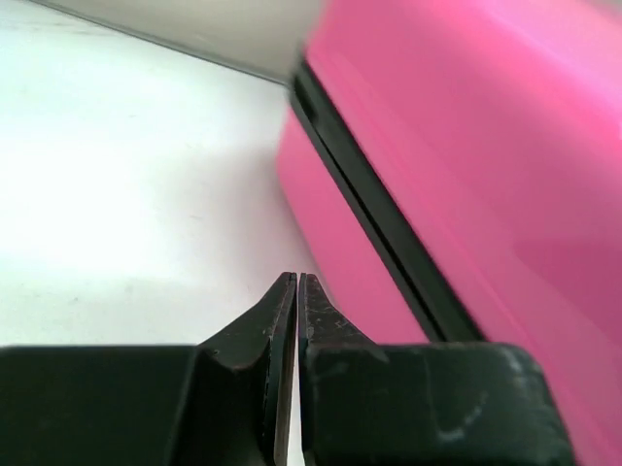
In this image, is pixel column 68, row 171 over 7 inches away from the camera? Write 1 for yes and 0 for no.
1
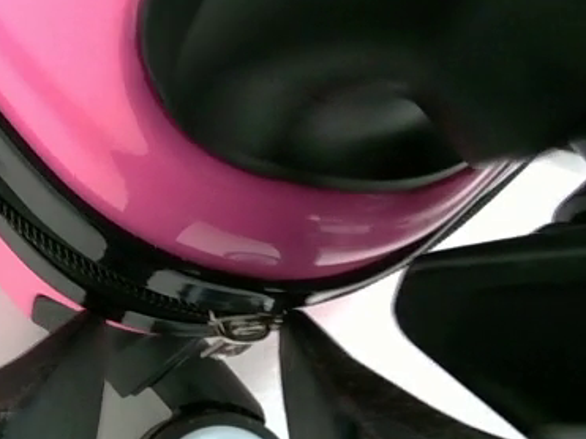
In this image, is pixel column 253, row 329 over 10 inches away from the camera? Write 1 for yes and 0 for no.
0
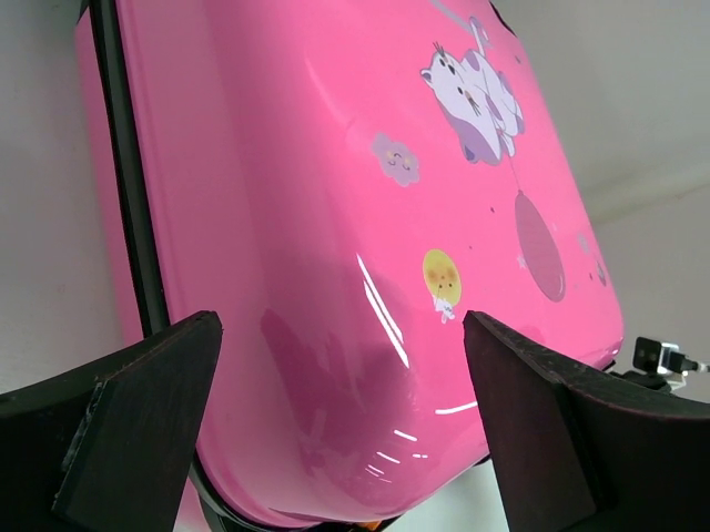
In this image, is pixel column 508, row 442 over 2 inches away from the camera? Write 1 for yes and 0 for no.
1
